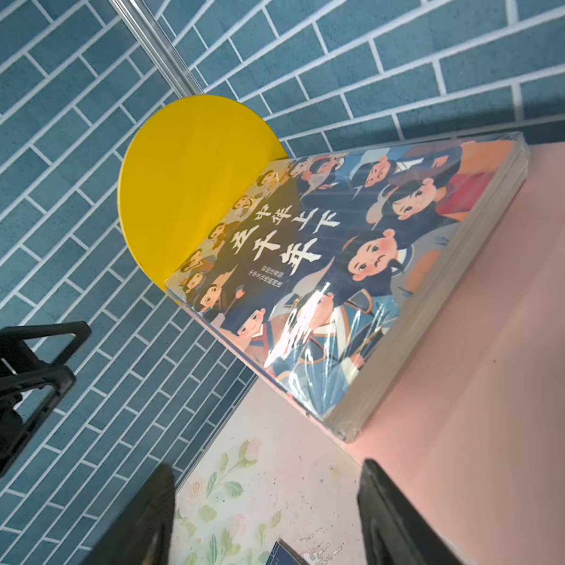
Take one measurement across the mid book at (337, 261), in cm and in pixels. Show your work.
Real size: about 17.3 cm
Edges: (254, 367), (433, 141)
Apparent size = sqrt((433 - 254)^2 + (367 - 141)^2) = 288 px
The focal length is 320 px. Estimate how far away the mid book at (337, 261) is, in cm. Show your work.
Depth = focal length * real size / apparent size = 320 * 17.3 / 288 = 19.2 cm
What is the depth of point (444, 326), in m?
0.16
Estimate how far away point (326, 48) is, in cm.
38.4
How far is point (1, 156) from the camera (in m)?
0.49
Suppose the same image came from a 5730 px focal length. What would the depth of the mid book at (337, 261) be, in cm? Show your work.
Depth = focal length * real size / apparent size = 5730 * 17.3 / 288 = 344.2 cm
